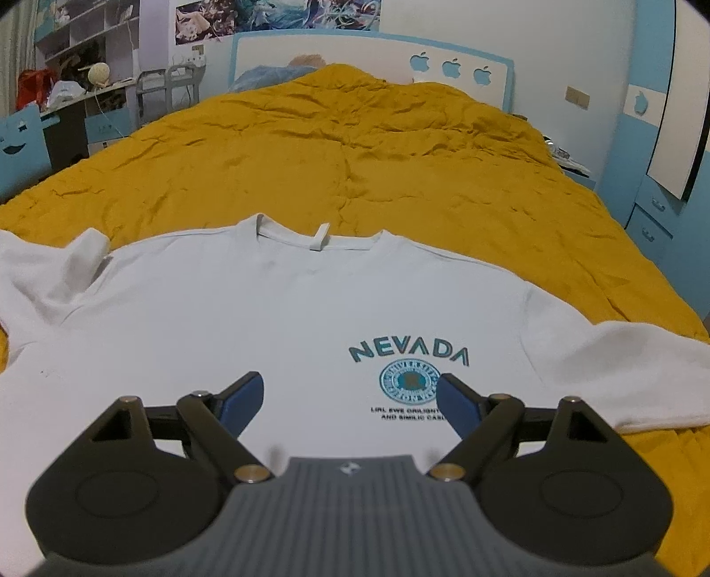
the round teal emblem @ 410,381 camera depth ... 237 millimetres
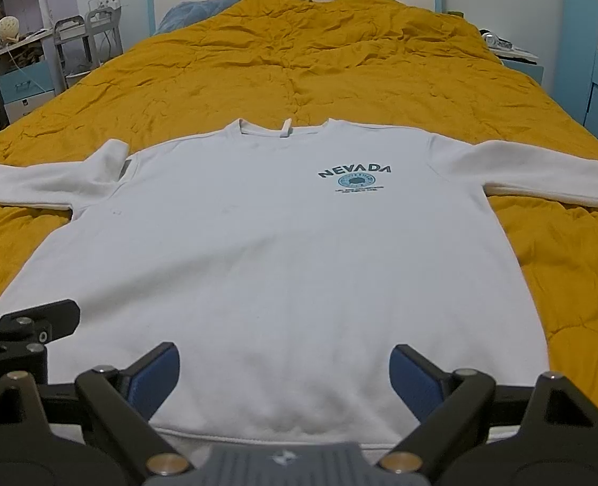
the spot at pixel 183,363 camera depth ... 265 millimetres
